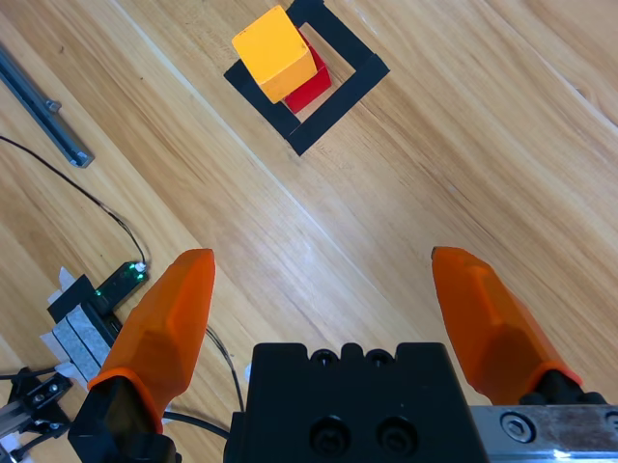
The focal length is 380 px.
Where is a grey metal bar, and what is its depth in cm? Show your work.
Position in the image: (42, 106)
Endpoints: (31, 115), (50, 99)
Size in the image = sqrt((50 - 31)^2 + (115 - 99)^2) = 25 px
Real size ≈ 2.3 cm
Depth = focal length * real size / size in the image = 380 * 2.3 / 25 = 35.0 cm
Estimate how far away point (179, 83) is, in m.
0.342
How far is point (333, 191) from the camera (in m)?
0.321
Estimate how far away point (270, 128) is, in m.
0.329
